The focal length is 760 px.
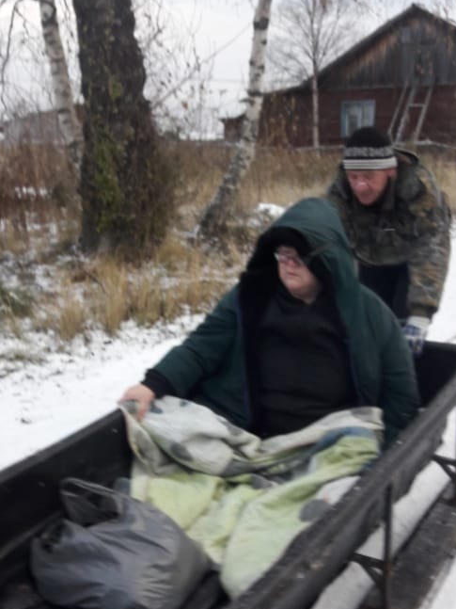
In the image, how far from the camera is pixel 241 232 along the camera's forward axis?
891 cm

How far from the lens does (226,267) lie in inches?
306

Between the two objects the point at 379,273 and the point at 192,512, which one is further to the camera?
the point at 379,273

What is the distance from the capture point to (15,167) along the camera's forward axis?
860 centimetres

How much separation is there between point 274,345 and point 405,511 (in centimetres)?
98

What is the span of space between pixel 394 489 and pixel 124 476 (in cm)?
101

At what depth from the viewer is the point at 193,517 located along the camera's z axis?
2.63 metres

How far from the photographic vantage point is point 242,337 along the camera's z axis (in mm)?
3046

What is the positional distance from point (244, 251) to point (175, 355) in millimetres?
5398

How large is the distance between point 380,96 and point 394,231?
2701 cm

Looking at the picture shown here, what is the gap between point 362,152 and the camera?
3.44 metres

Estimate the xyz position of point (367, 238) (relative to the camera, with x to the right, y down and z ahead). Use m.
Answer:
(0.69, -0.33, 3.78)

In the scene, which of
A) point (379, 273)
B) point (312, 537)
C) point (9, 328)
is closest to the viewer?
point (312, 537)

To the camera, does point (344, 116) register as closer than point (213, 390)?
No

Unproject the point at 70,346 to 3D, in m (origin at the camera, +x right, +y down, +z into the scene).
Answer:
(-1.16, 0.31, 5.55)

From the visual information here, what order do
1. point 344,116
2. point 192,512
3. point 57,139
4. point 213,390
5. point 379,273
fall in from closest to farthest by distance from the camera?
point 192,512 < point 213,390 < point 379,273 < point 57,139 < point 344,116

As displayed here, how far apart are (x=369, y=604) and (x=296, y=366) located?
0.91 m

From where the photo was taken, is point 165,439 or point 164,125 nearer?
point 165,439

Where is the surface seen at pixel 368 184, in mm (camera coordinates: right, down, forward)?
(645, -549, 3522)

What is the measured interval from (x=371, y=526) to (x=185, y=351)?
3.49 ft

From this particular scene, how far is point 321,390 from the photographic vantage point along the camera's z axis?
2941 millimetres

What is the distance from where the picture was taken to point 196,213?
987 centimetres

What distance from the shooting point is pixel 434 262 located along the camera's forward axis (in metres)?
3.47
